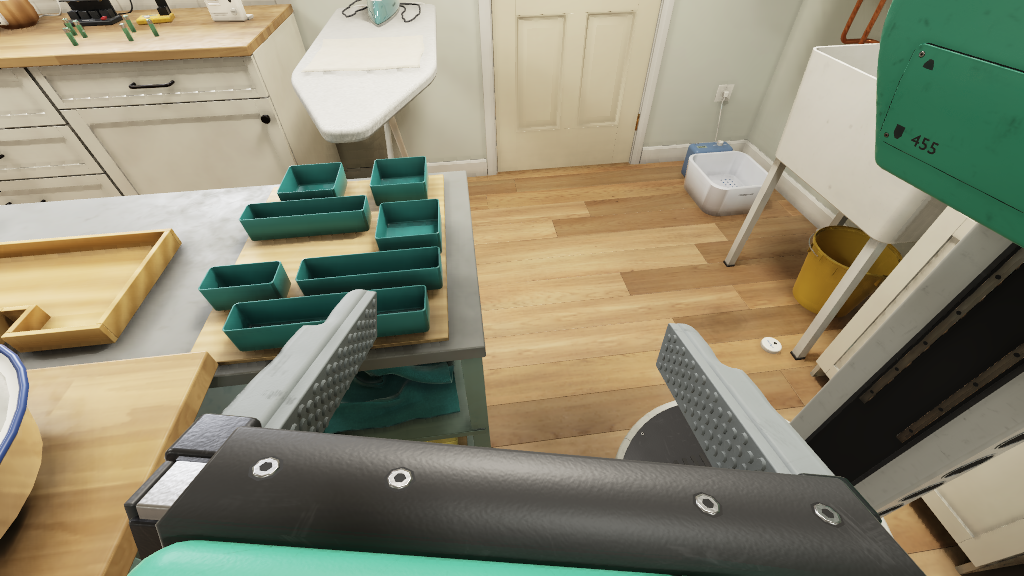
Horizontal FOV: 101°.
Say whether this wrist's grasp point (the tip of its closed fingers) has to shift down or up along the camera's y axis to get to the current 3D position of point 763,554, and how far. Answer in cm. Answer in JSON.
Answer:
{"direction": "down", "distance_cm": 2.3}

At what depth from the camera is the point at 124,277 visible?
0.65 m

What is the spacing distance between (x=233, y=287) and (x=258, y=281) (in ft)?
0.19

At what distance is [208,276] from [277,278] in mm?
98

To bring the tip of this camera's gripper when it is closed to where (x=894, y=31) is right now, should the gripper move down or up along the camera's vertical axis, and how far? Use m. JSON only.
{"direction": "up", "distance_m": 0.227}

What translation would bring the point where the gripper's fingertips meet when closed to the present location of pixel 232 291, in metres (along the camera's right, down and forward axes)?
(-0.386, -0.011, 0.412)

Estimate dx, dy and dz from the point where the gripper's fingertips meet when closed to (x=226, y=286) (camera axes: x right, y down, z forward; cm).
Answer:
(-42.8, -1.8, 46.3)

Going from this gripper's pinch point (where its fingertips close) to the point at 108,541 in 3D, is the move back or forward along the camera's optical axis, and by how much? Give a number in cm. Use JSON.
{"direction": "forward", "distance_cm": 18.5}

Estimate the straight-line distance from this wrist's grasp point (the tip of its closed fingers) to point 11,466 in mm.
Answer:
440

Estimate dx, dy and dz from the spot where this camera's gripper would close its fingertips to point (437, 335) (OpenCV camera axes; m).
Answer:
(-0.104, 0.048, 0.402)

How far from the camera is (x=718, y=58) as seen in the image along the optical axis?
7.047 feet

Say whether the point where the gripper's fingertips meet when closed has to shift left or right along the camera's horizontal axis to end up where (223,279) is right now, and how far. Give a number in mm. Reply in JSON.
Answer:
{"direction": "left", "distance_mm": 427}

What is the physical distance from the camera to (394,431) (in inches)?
28.63

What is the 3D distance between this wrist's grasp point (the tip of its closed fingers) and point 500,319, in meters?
1.49

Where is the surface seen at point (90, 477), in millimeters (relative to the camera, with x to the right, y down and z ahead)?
(-386, 174, 386)

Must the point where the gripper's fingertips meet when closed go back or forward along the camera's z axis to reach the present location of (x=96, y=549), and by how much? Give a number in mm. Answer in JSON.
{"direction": "forward", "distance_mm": 181}

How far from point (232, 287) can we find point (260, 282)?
2.33 inches

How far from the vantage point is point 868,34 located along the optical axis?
1.56 metres

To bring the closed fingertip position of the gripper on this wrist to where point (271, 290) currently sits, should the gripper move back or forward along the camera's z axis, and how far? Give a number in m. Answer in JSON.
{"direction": "forward", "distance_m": 0.420}

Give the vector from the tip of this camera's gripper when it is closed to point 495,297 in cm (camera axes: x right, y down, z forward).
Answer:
(-7.2, 2.3, 157.2)
